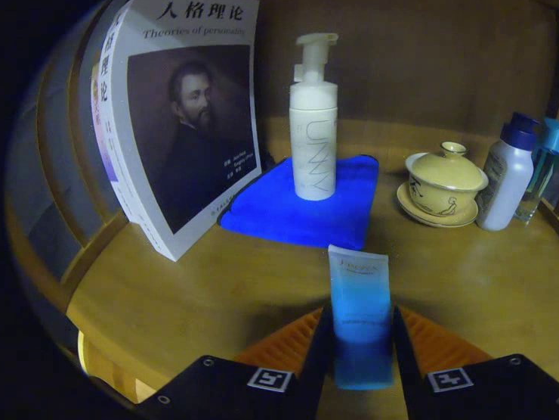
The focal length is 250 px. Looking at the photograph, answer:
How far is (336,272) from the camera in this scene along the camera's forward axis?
14.1 cm

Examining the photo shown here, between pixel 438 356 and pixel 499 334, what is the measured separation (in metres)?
0.091

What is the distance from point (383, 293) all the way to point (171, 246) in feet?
0.580

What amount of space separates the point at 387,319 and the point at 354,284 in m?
0.031

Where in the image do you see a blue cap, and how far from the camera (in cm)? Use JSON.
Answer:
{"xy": [521, 135], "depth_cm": 12.0}

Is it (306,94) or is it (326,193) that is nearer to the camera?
(306,94)

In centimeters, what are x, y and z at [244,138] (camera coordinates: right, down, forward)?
(-4.3, -8.9, 26.4)

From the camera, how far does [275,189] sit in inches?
9.94

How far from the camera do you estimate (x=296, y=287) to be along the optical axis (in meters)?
0.176

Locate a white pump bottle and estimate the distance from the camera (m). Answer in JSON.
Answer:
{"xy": [313, 129], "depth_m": 0.198}

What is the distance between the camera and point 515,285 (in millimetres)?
123

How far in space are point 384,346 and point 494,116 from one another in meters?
0.324

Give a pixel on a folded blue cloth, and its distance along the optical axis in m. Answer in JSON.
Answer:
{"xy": [306, 209], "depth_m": 0.221}

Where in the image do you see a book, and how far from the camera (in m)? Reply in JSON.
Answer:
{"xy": [185, 122], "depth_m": 0.184}

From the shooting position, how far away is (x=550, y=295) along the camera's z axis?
0.321 feet

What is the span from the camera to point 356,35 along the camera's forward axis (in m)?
0.210

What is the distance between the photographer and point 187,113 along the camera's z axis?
18.2cm

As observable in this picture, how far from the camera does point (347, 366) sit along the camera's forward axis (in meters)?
0.104

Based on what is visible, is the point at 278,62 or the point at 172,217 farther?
the point at 278,62

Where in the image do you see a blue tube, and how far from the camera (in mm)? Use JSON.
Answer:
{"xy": [360, 303], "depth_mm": 125}

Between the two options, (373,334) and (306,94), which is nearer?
(373,334)

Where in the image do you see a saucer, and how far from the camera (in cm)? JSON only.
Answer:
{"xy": [438, 221], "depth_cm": 18.9}

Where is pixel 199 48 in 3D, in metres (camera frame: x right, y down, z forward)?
(-0.083, -0.147, 0.156)
